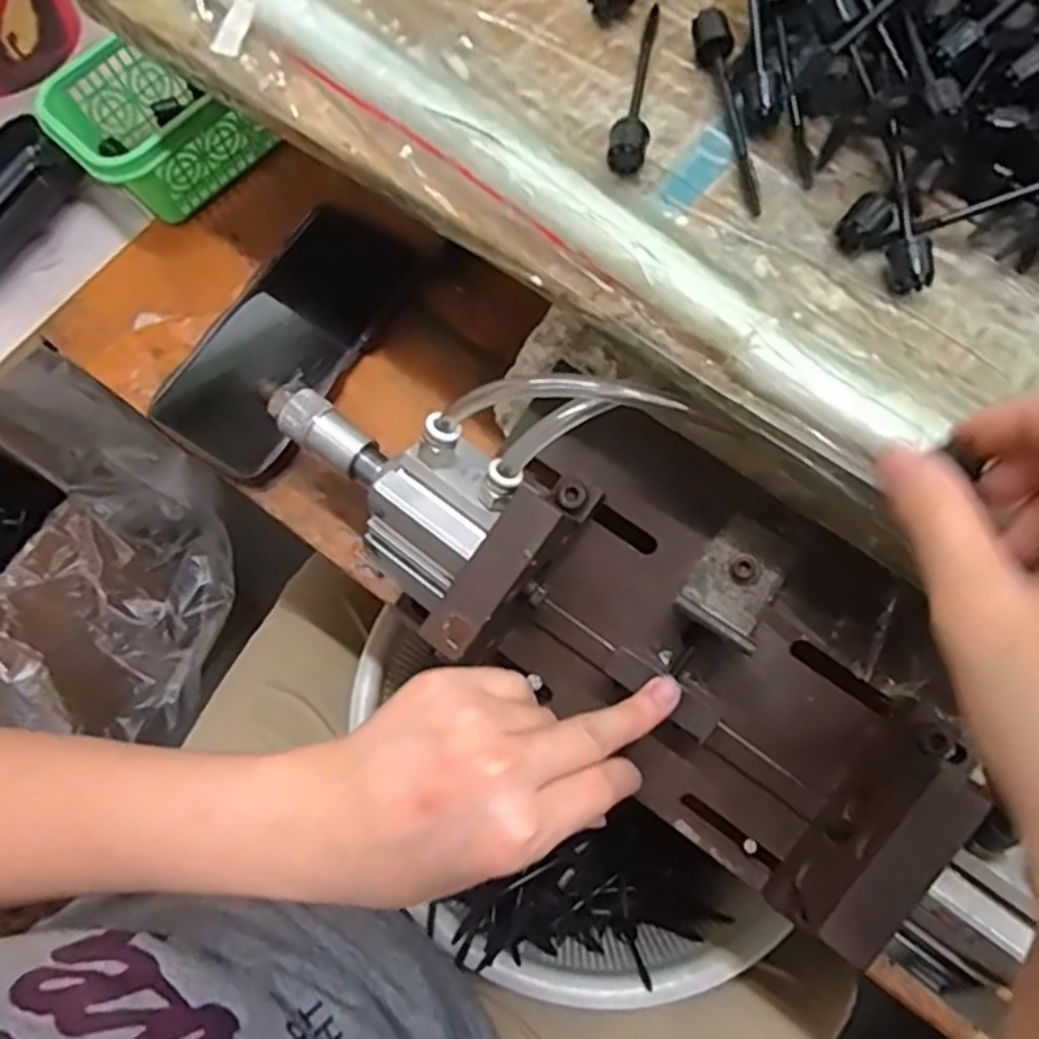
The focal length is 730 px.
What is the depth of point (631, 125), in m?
0.284
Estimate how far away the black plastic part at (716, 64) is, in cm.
28.6
